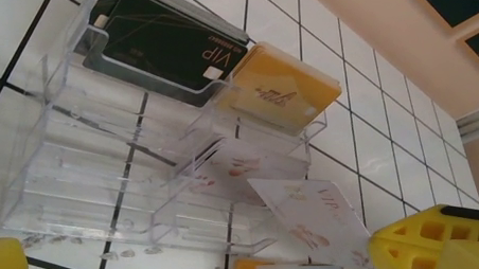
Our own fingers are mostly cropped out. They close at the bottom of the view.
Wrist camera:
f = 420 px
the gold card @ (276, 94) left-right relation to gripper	right
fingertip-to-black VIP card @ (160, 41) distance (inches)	6.4
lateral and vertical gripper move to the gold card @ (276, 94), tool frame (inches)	right 1.2 / down 1.9
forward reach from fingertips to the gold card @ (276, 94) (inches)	7.7
